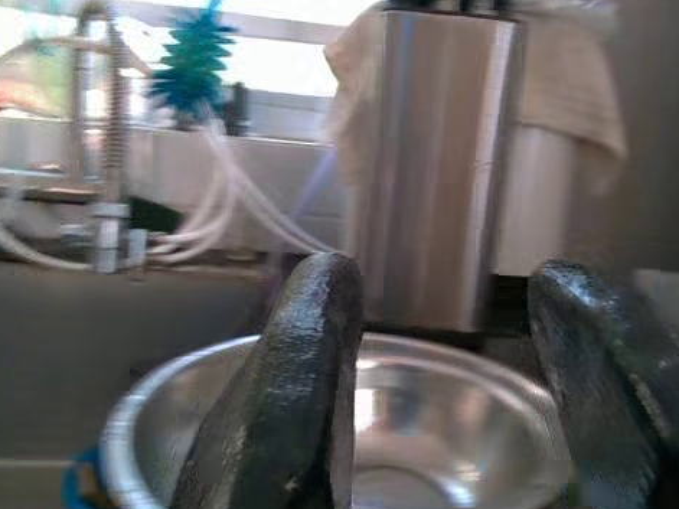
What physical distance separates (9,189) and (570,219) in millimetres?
520

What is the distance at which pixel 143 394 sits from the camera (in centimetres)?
24.3

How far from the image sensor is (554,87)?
490mm

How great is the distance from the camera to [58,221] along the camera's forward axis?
1.984 ft

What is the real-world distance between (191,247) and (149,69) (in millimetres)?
145

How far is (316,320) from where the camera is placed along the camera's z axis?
7.4cm

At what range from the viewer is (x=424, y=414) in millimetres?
261

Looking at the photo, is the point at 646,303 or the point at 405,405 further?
the point at 405,405

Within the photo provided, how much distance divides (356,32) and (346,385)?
48.1cm

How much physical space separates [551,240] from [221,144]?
0.315 m

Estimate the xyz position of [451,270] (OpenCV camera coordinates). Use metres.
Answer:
(0.079, 0.011, 0.403)

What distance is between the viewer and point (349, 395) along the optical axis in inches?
2.80

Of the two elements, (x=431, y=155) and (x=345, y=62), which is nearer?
(x=431, y=155)

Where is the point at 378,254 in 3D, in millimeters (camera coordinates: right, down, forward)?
(28, 0, 417)

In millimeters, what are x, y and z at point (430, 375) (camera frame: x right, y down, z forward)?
(42, 56, 268)

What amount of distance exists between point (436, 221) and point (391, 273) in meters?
0.049

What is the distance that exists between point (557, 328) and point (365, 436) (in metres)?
0.182

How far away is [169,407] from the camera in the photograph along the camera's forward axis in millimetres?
245

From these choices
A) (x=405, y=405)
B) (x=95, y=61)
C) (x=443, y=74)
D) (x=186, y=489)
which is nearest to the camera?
(x=186, y=489)

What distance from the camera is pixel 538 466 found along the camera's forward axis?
0.212 meters

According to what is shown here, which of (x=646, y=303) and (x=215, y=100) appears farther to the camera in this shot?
(x=215, y=100)

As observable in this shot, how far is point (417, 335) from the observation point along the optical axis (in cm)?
41.3

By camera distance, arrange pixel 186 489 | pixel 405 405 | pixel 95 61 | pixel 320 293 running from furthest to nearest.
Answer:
pixel 95 61, pixel 405 405, pixel 320 293, pixel 186 489
